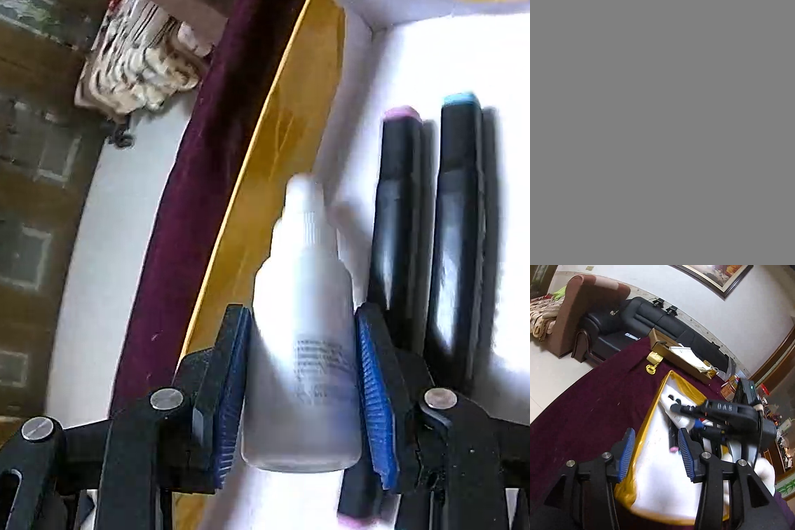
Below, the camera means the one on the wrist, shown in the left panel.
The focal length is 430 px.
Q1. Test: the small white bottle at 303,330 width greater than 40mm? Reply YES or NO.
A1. NO

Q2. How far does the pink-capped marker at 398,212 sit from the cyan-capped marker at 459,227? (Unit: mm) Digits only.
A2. 22

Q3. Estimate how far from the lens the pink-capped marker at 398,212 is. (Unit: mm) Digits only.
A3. 137

